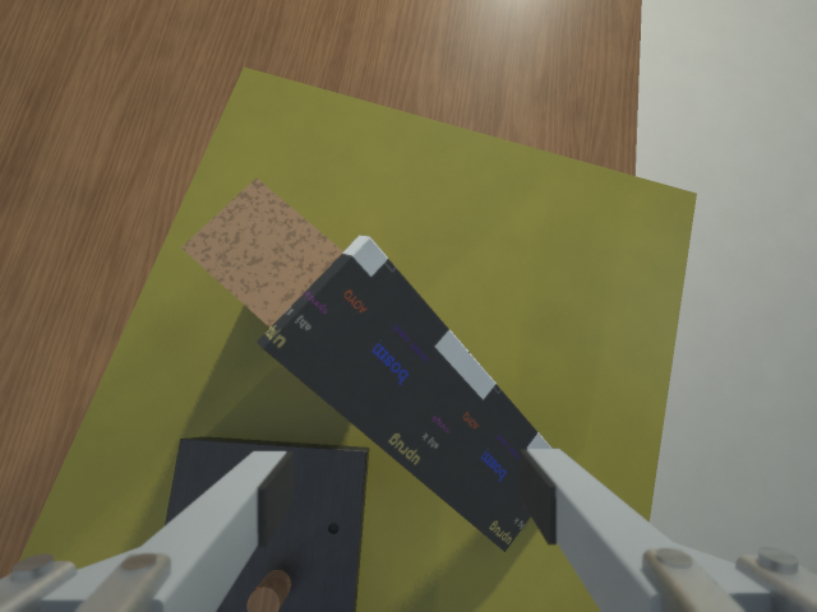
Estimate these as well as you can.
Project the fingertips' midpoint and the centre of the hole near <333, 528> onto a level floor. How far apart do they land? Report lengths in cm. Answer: 5.5
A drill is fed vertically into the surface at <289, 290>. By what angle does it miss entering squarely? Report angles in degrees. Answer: 0
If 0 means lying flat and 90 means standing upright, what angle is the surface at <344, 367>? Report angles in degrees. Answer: 36
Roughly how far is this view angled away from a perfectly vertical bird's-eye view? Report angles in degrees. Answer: 14
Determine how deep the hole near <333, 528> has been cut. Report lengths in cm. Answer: 0.7
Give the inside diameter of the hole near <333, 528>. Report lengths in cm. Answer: 0.6
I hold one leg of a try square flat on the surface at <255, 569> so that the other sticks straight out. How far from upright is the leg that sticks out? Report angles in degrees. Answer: 0
